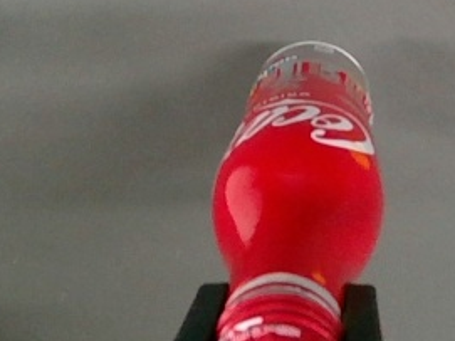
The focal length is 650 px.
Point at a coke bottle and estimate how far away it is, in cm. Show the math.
Pixel: (298, 187)
Edge pixels: (221, 245), (374, 248)
Span in pixels = sqrt((374 - 221)^2 + (248 - 245)^2) = 153 px
Real span ≈ 4.0 cm
Depth = focal length * real span / span in pixels = 650 * 4.0 / 153 = 17.0 cm
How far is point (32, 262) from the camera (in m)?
0.414
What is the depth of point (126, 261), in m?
0.412
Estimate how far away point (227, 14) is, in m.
0.354
